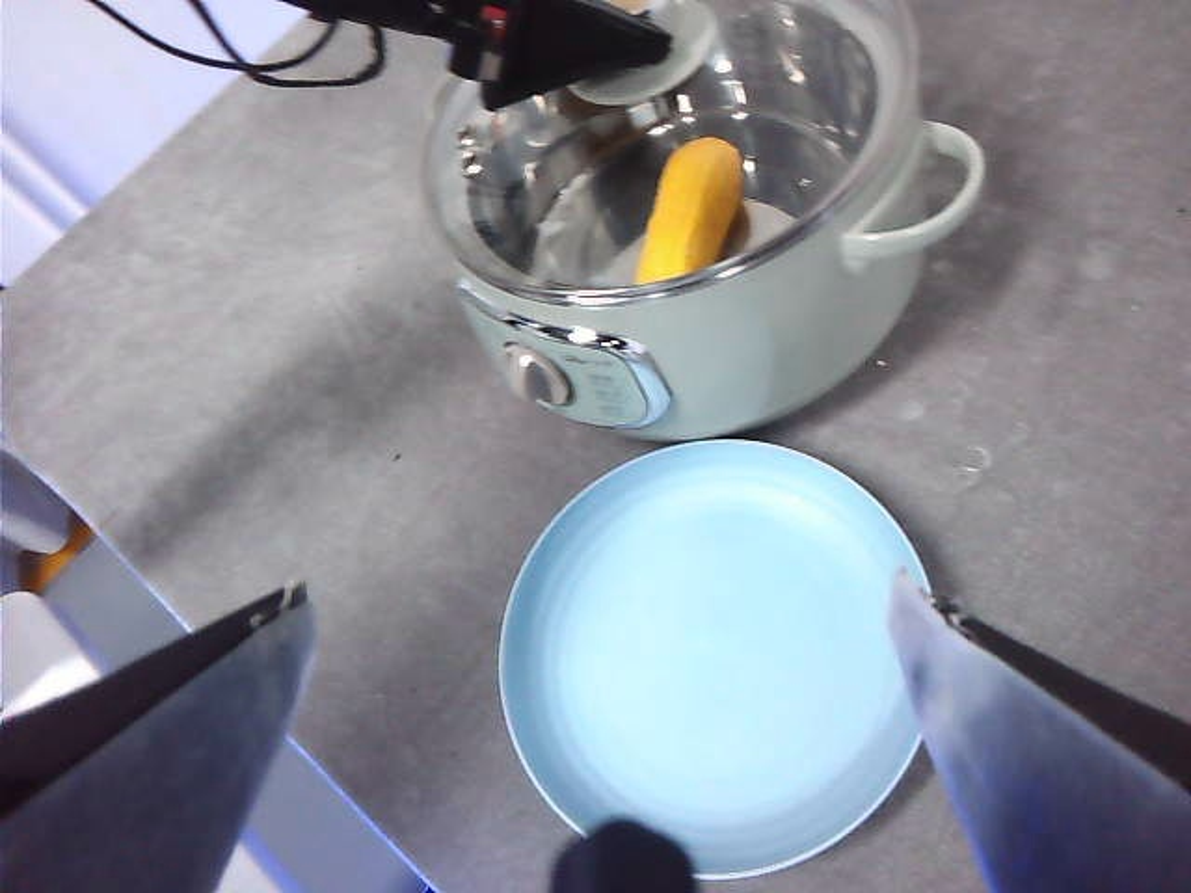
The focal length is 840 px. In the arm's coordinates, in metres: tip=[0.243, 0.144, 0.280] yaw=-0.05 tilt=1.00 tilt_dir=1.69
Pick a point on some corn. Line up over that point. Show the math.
Corn: pixel (691, 209)
Spot straight below the gripper: (759, 859)
Gap right in the picture ≈ 0.001 m
Gap up in the picture ≈ 0.286 m
Picture right, in the arm's axes = (cos(yaw), sin(yaw)) = (cos(-0.05), sin(-0.05)) = (0.999, -0.050)
Picture up, in the arm's axes = (-sin(yaw), cos(yaw)) = (0.050, 0.999)
Move = gap right * picture right + gap up * picture up = 0.001 * (0.999, -0.050) + 0.286 * (0.050, 0.999) = (0.015, 0.286) m
New position = tip + move = (0.243, 0.144) + (0.015, 0.286) = (0.258, 0.430) m
Length of the move = sqrt(0.015^2 + 0.286^2) = 0.286 m
Lined up before the move (within 0.02 m)? 0.286 >= 0.02, so no
